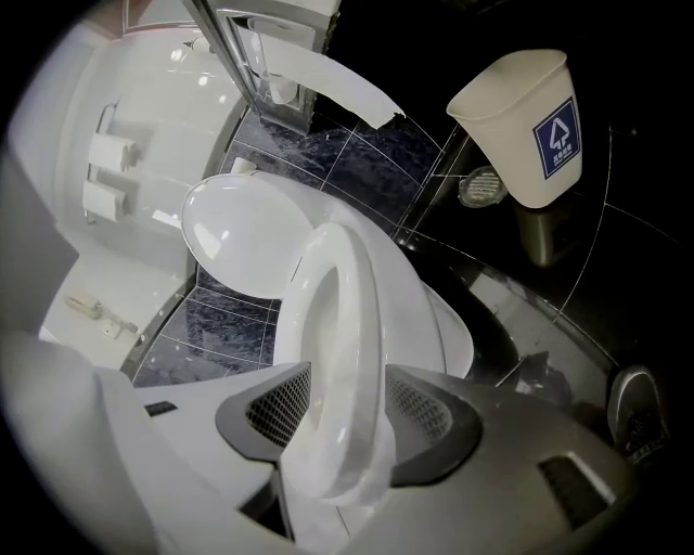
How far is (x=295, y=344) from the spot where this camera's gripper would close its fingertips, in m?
0.30

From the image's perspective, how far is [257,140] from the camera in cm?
44.8

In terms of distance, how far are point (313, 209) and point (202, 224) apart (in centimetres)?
35.6

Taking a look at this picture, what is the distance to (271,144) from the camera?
47.2 centimetres

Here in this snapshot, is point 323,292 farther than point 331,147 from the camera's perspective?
No

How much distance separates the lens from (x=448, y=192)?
0.56m

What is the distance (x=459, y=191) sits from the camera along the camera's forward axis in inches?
20.26

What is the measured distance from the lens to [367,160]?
58.4cm

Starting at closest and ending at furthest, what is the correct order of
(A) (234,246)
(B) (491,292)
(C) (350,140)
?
(B) (491,292) → (A) (234,246) → (C) (350,140)

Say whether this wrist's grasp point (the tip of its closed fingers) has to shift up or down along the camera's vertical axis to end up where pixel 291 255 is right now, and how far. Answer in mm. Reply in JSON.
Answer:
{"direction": "up", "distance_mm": 131}

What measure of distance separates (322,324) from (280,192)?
0.36 m

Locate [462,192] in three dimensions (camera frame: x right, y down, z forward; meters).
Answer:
(0.432, -0.345, 0.501)

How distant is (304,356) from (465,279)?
508 mm

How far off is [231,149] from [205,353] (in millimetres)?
770

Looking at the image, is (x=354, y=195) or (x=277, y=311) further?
(x=277, y=311)

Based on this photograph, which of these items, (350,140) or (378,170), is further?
(378,170)

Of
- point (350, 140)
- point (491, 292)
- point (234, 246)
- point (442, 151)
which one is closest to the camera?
point (491, 292)

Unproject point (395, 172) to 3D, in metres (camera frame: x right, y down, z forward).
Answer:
(0.207, -0.489, 0.631)

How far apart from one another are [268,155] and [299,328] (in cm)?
63.3

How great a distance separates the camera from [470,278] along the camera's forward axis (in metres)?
0.43

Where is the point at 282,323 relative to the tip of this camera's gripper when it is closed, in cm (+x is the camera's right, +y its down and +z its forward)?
(-17.7, 6.0, 32.5)

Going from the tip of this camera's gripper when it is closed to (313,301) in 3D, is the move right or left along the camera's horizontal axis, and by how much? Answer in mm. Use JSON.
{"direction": "left", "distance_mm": 84}

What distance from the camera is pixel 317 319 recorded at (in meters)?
0.42

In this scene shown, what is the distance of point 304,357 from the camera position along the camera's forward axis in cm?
34.9

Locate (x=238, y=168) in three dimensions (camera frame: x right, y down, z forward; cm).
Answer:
(-38.2, -39.7, 43.4)

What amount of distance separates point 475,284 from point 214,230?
31.42 inches

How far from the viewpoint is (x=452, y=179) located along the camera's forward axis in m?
0.55
